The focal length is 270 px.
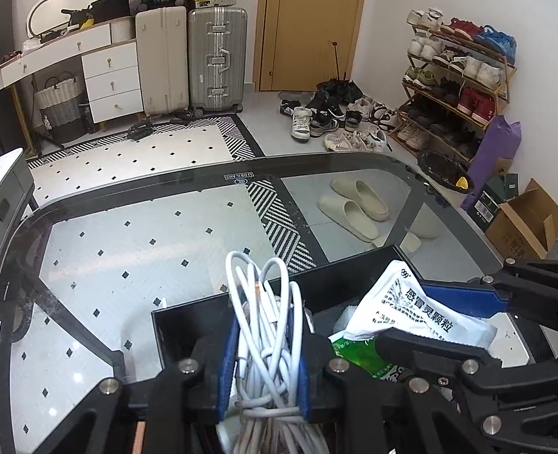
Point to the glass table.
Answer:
(137,236)

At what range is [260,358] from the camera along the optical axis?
9.2cm

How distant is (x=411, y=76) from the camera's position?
51.43 inches

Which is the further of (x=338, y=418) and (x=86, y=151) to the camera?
(x=86, y=151)

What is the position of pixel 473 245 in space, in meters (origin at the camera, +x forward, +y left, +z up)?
(0.342, -0.314, -0.022)

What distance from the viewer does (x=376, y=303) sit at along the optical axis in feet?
0.396

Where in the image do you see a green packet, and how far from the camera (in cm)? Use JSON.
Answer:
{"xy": [357, 350], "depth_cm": 14.6}

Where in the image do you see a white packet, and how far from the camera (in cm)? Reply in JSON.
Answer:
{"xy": [417, 312], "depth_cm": 12.1}

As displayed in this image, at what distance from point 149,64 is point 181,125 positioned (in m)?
0.445

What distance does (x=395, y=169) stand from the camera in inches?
18.33

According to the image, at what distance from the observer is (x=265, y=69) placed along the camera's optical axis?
1908 mm

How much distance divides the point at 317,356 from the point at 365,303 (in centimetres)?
4.9

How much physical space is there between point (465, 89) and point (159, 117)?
180.8 centimetres

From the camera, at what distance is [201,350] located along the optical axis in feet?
0.273

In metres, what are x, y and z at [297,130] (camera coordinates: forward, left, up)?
(1.388, -0.105, 0.529)

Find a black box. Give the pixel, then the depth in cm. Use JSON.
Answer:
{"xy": [197, 327], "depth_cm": 15.2}

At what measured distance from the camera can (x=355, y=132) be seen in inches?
58.25

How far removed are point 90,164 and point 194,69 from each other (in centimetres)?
80.6

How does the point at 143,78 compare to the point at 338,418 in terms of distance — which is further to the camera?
the point at 143,78

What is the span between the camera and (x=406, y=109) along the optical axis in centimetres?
149.2

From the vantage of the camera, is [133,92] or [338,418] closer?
[338,418]
